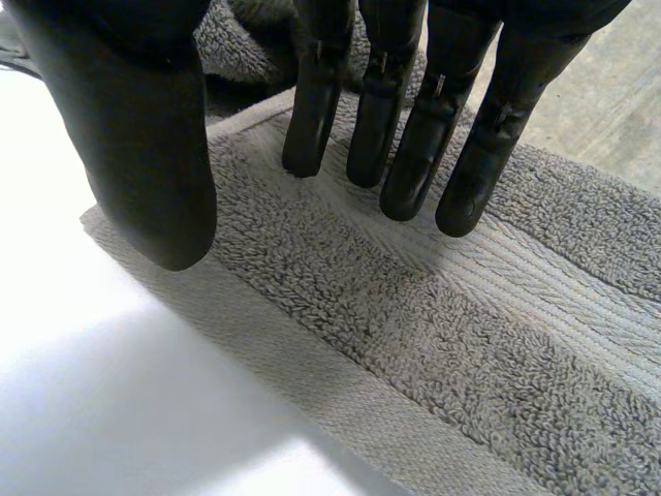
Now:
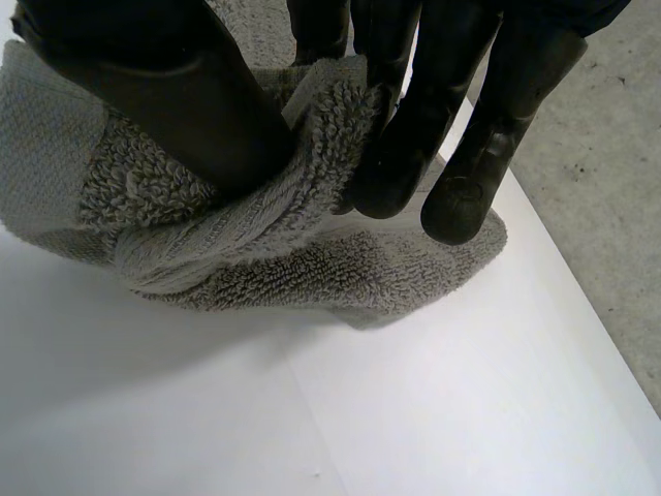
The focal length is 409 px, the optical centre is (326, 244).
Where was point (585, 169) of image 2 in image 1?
out of view
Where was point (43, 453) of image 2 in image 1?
out of view
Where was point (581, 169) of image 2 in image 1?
out of view
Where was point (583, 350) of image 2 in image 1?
out of view
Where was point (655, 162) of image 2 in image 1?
out of view
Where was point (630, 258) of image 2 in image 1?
out of view
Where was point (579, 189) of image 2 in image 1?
out of view
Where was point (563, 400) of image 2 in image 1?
out of view
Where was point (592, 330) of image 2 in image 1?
out of view
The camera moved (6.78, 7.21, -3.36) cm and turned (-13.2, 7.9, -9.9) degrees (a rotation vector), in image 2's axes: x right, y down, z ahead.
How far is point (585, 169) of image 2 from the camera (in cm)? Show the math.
Same point in image 1: out of view, so can't triangulate
Depth by eye ≈ 55.1 cm
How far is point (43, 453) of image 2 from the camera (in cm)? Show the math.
Same point in image 1: out of view, so can't triangulate
Depth by eye ≈ 10.3 cm
